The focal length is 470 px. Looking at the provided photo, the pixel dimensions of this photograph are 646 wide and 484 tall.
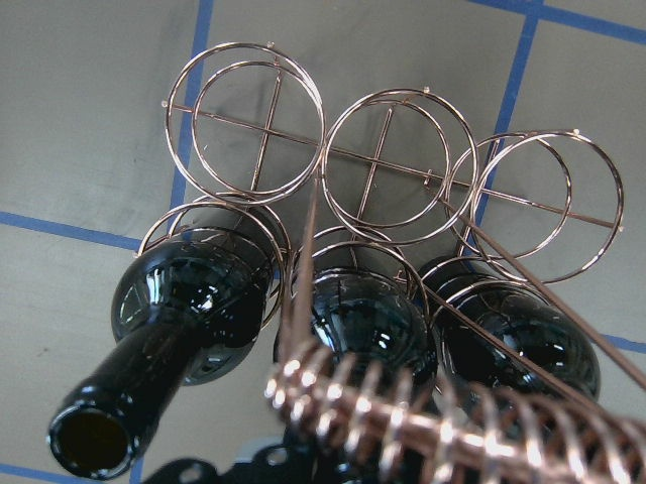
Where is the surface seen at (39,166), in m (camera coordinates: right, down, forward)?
(-0.225, -0.056, 0.362)

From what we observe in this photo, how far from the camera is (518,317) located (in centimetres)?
24.9

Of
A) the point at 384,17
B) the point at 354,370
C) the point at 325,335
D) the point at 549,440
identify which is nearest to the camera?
the point at 549,440

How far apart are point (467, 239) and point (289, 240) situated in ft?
0.47

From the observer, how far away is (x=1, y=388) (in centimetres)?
40.6

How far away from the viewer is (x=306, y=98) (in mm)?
352

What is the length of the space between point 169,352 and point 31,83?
29.0 centimetres

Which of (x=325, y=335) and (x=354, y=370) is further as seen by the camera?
(x=325, y=335)

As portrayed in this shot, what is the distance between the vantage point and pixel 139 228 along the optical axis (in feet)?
1.23

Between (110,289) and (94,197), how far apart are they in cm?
7.7

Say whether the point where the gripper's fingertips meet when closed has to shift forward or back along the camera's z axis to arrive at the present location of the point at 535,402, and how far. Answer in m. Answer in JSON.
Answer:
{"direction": "back", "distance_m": 0.020}

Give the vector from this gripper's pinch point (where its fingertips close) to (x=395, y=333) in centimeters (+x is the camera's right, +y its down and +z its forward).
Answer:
(1.6, -2.2, 2.8)

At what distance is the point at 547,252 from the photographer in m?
0.38

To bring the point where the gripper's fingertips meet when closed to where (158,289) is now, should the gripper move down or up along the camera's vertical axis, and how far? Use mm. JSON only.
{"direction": "up", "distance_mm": 37}

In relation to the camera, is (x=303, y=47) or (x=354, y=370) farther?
(x=303, y=47)

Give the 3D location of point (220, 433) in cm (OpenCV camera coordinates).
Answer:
(-9.7, 17.4, 41.6)

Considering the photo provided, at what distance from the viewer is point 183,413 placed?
1.351ft

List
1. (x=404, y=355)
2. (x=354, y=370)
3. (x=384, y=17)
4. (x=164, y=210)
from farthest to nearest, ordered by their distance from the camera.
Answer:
(x=164, y=210), (x=384, y=17), (x=404, y=355), (x=354, y=370)

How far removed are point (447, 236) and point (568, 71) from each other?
0.500 feet

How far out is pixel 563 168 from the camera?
363 millimetres

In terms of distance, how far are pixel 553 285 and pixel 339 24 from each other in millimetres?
269

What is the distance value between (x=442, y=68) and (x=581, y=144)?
125mm

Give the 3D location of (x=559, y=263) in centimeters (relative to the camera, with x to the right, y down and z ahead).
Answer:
(18.9, 2.0, 38.2)

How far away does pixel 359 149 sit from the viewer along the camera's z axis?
0.36 m

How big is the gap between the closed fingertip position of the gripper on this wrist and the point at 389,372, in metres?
0.02

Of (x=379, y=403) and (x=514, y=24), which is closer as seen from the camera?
(x=379, y=403)

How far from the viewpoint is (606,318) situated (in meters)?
0.39
